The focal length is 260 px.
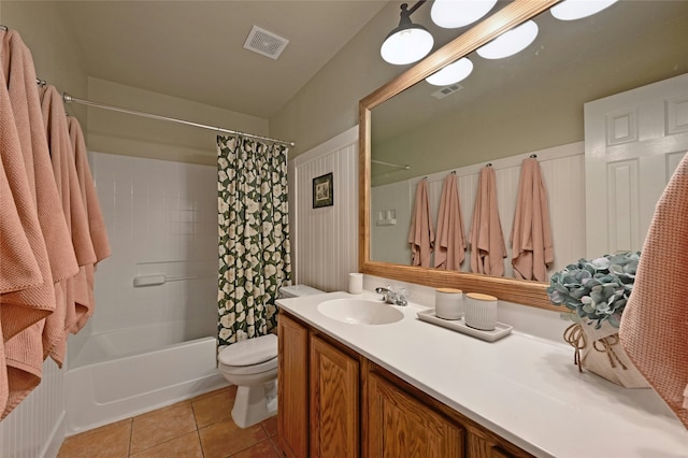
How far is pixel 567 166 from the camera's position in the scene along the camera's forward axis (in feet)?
2.69

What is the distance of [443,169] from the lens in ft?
3.87

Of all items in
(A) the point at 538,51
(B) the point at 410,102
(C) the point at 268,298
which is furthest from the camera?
(C) the point at 268,298

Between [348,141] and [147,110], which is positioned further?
[147,110]

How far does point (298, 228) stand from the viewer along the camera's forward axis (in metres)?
2.32

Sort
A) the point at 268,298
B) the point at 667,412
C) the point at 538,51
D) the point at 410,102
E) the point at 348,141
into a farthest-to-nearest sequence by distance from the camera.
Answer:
the point at 268,298 > the point at 348,141 > the point at 410,102 > the point at 538,51 > the point at 667,412

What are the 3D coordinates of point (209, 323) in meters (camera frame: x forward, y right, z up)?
(2.60, -1.34, -0.93)

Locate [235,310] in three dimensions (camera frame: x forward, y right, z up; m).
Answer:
(2.00, -0.82, -0.62)

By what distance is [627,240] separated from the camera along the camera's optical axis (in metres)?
0.72

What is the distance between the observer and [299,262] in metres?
2.27

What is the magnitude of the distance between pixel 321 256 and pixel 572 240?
1.46 meters

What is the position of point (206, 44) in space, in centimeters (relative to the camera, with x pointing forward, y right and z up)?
(177, -92, 124)

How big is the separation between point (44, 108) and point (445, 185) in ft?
5.45

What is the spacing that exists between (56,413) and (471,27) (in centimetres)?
279

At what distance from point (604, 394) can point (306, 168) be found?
6.61 feet

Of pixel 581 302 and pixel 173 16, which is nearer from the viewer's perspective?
pixel 581 302

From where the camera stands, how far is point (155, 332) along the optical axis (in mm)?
2365

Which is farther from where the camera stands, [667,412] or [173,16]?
[173,16]

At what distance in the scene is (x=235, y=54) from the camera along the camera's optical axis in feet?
6.10

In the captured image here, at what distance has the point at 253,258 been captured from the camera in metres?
2.10

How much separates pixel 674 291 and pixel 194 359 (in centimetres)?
241

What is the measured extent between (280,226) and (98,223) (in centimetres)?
116

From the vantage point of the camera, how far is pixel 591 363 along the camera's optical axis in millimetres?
626
